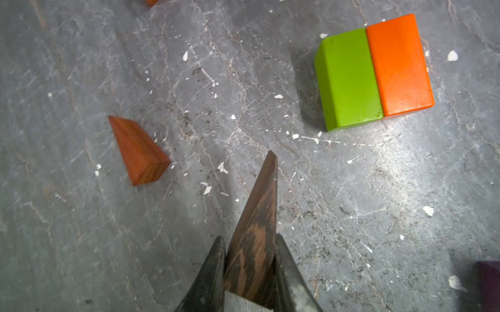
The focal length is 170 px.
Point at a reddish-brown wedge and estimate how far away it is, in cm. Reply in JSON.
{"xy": [137, 151], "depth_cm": 14.7}
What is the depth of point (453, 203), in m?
0.131
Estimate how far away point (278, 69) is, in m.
0.157
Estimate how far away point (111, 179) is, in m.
0.184
